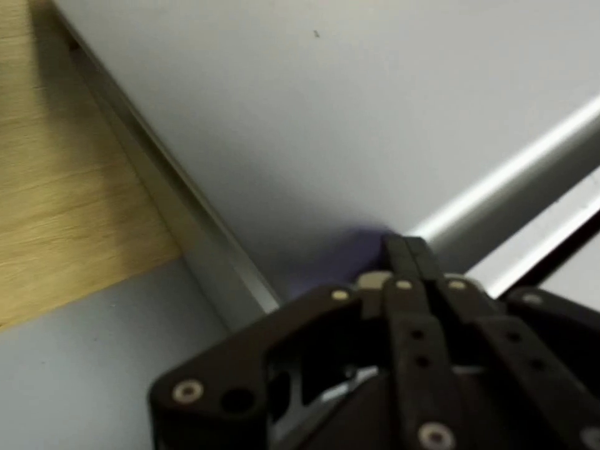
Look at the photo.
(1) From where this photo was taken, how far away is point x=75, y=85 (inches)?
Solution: It's 15.5 in away.
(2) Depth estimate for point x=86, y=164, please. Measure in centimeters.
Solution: It's 45.1 cm away.
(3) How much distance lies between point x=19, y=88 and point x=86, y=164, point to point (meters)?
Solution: I'd say 0.096 m.
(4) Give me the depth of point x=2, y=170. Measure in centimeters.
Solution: Close to 40.7 cm.
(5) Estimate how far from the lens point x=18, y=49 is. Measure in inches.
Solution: 13.9 in from the camera.
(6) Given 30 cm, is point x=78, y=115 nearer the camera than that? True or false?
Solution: False
